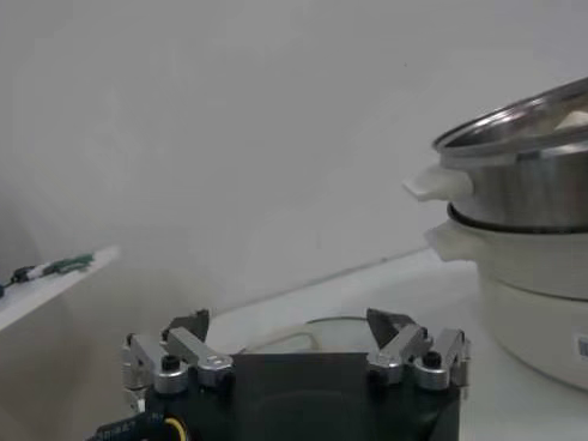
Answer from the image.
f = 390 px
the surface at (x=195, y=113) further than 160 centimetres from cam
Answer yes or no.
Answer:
no
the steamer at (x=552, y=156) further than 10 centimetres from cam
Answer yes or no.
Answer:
yes
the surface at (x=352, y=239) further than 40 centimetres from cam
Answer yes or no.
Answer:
yes
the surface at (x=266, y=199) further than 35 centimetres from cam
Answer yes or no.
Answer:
yes
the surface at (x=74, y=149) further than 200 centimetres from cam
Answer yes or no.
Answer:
no
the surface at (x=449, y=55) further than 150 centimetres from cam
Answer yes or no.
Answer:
no
